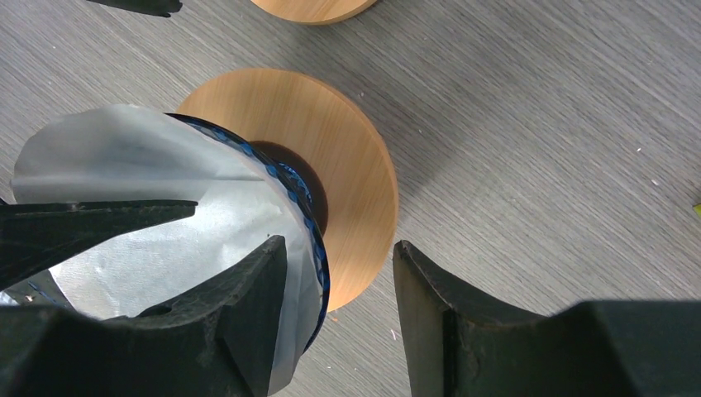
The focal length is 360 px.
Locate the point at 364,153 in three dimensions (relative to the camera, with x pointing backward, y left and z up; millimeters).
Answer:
(-146, -8, 20)

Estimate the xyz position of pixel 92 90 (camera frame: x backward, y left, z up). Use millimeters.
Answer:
(-286, 205, 91)

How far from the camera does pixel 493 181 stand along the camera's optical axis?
0.228m

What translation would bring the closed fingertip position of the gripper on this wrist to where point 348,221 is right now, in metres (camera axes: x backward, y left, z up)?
(-0.006, -0.004, 0.010)

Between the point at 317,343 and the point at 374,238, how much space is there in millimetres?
187

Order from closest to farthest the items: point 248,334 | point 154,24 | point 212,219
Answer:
point 248,334
point 212,219
point 154,24

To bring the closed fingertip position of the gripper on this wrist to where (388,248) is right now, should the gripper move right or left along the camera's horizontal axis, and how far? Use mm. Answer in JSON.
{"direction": "right", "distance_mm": 21}

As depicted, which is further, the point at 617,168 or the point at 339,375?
the point at 339,375

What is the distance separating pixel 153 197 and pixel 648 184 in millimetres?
255

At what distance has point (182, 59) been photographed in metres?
0.257

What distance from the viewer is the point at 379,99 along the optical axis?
23.0 cm

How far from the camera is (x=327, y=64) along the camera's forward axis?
23.2 centimetres

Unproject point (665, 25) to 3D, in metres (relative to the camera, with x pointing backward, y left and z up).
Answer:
(-0.182, -0.164, 0.091)

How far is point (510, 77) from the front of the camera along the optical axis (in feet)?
0.680

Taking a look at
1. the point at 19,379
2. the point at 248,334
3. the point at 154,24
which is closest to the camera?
the point at 19,379

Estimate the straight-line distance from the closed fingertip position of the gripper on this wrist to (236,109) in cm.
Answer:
7.3

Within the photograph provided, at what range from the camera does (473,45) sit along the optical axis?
0.207 meters

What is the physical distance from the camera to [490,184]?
0.228 metres

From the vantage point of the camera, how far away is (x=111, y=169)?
0.354 ft

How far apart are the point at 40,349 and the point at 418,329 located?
0.274 ft

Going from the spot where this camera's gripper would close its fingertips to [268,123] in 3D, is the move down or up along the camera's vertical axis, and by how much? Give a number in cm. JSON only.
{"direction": "up", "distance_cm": 5.2}

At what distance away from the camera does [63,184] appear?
0.346ft

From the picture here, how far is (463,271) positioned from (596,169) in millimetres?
103

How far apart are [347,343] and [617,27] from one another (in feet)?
0.907

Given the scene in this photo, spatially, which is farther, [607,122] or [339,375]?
[339,375]

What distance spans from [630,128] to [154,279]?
254 millimetres

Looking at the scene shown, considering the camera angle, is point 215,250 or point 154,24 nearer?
point 215,250
